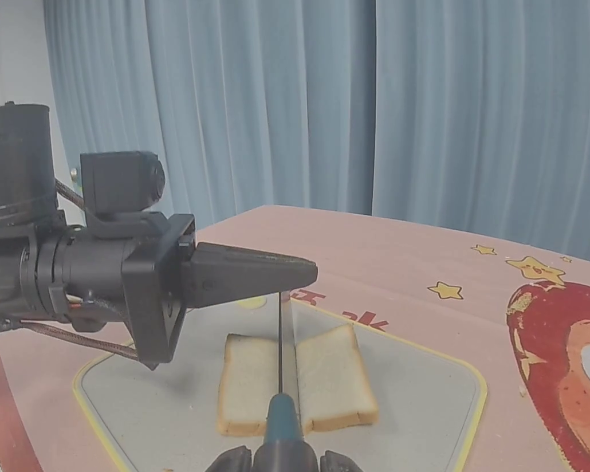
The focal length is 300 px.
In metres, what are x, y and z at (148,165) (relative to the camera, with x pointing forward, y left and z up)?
(0.138, 0.071, 0.036)

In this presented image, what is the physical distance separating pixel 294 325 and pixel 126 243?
0.15 meters

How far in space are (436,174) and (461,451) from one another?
3.000 ft

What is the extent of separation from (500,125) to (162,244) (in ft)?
3.23

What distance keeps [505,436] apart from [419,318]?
12.8cm

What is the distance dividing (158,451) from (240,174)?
134.4cm

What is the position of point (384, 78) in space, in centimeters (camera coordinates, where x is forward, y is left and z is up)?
(87.2, -26.8, 49.2)

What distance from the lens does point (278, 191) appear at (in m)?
1.30

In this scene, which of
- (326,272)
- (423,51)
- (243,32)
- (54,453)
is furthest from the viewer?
(243,32)

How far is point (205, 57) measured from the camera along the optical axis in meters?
1.29

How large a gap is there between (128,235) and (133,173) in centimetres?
3.1

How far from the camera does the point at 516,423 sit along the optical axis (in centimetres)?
13.3

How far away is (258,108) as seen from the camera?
4.024 feet

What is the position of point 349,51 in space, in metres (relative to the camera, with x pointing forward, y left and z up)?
(0.914, -0.174, 0.604)

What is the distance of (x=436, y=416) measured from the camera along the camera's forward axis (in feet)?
0.47

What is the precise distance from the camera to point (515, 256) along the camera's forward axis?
368mm

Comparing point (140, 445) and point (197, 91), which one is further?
point (197, 91)

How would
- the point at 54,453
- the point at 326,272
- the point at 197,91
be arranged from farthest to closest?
the point at 197,91 > the point at 326,272 > the point at 54,453

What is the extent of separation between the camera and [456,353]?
0.20 meters

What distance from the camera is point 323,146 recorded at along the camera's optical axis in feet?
3.60

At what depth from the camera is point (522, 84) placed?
680 mm

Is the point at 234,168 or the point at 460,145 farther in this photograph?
the point at 234,168

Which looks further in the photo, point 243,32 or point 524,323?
point 243,32
